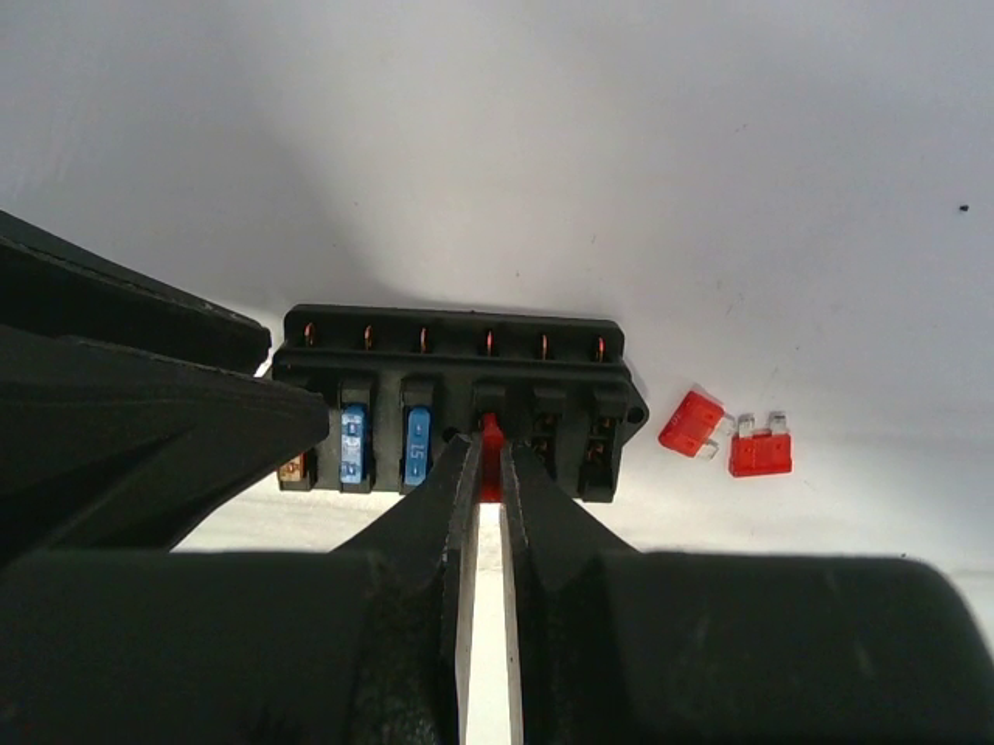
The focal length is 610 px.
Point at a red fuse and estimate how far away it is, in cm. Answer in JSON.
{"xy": [761, 450], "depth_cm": 19.1}
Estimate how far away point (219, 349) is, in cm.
14.3
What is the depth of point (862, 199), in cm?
16.8
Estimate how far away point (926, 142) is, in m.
0.163
